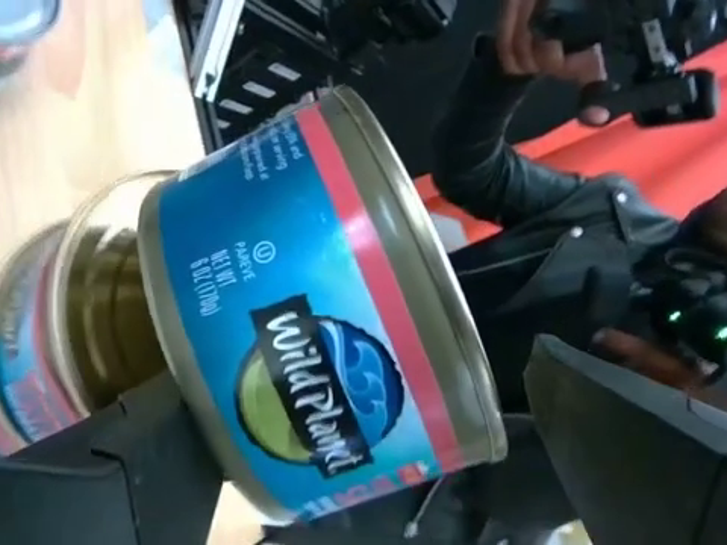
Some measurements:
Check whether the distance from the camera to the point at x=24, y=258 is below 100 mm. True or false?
False

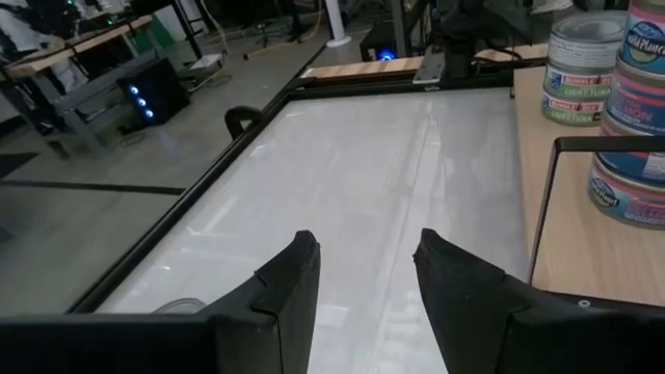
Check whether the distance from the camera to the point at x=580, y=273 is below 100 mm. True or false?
False

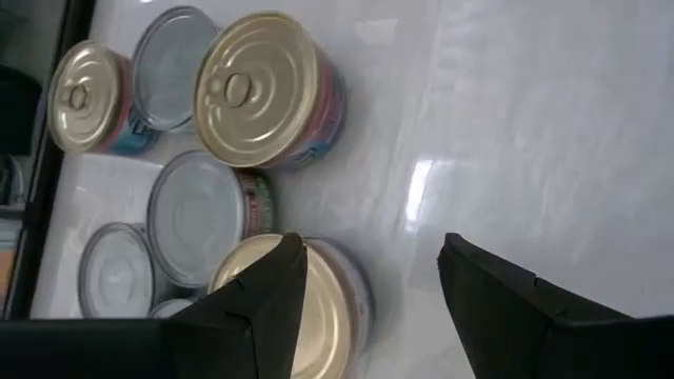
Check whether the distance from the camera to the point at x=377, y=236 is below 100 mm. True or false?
False

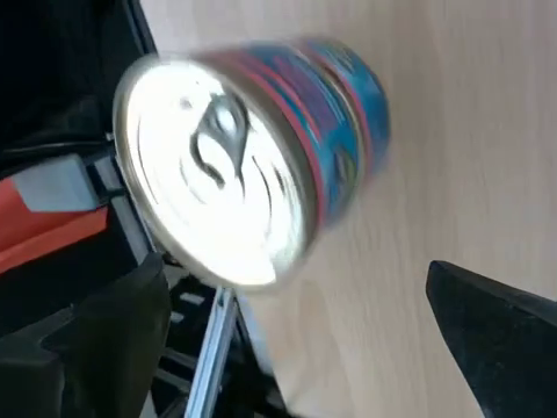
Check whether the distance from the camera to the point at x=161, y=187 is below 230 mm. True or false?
True

